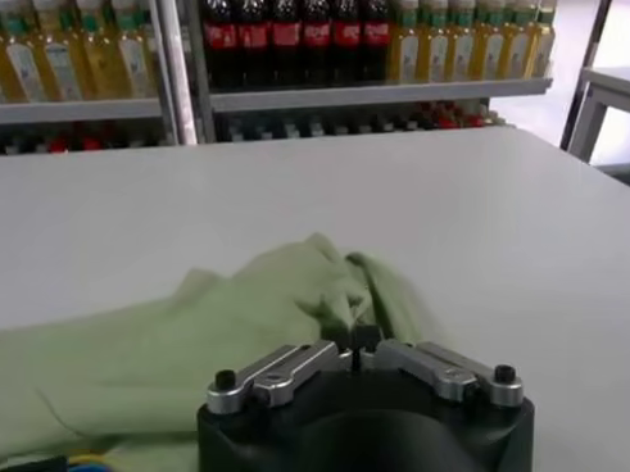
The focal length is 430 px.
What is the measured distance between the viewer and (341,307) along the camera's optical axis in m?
0.27

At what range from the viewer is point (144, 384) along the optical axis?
223mm

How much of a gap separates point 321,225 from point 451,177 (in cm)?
16.5

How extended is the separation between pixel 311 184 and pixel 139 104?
70.2cm

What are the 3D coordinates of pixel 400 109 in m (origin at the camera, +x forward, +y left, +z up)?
(1.304, -0.267, 0.390)

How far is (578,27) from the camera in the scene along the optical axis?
5.154 ft

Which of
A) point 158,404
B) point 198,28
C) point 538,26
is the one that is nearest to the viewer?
point 158,404

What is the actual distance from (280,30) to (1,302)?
2.800 ft

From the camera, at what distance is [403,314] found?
255 millimetres

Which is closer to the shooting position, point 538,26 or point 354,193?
point 354,193

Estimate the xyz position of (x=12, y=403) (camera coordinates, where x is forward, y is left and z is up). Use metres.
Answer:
(0.212, 0.146, -0.081)

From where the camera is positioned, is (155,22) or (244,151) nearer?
(244,151)

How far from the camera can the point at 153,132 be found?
48.04 inches

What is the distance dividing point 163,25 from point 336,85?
406mm

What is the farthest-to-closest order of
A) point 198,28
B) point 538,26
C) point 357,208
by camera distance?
point 538,26 → point 198,28 → point 357,208

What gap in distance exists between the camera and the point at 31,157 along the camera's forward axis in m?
0.49

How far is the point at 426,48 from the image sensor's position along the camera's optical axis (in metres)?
1.02

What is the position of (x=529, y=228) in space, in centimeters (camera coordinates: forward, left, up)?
(35.0, -18.2, 0.6)

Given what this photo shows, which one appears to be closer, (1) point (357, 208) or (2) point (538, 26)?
(1) point (357, 208)

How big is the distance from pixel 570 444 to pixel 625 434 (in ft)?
0.10

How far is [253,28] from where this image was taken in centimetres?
95.1

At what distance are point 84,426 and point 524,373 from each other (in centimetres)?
22.0

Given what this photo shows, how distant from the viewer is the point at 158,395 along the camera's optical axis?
0.24 meters
